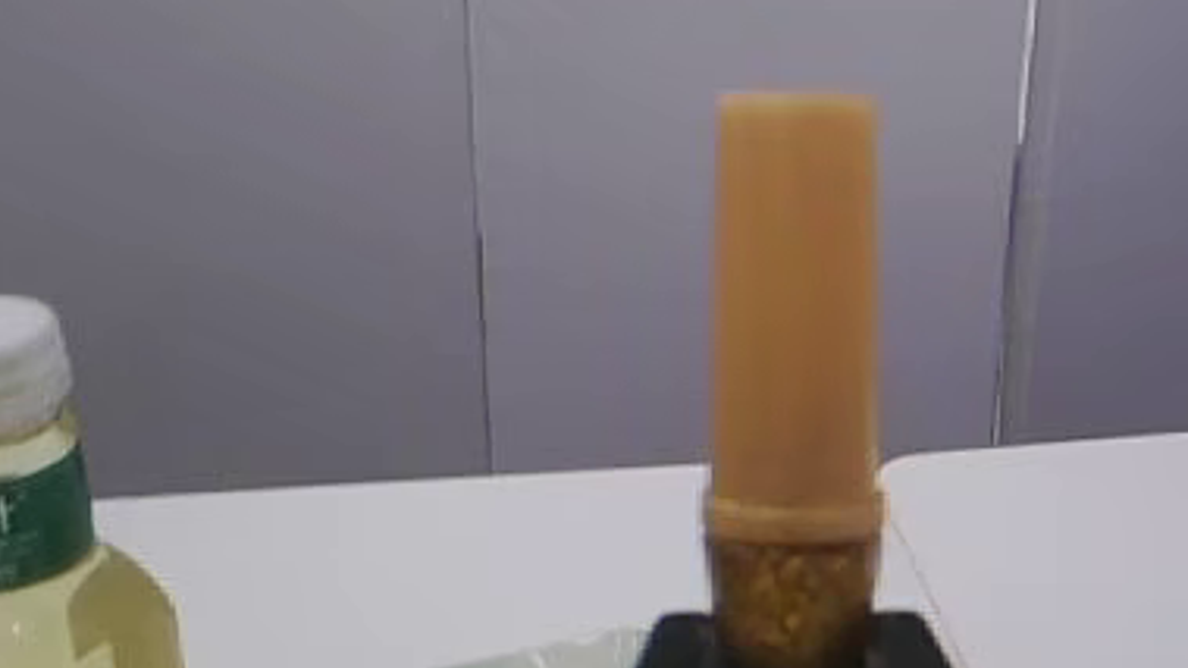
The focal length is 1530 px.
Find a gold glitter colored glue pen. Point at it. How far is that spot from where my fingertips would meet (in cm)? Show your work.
Where the fingertips would meet: pixel (781, 658), depth: about 12.1 cm
Gold glitter colored glue pen: pixel (794, 497), depth: about 10.5 cm
Forward = object depth - fingertip depth = 10.5 - 12.1 = -1.6 cm
Right of the fingertips: about 0.1 cm
Down from the fingertips: about -1.4 cm
Straight-line distance = sqrt(forward^2 + right^2 + down^2) = sqrt((-1.6)^2 + 0.1^2 + (-1.4)^2) = 2.1 cm
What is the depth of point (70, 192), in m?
1.144
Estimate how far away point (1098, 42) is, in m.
1.173
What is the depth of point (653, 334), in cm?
122.8
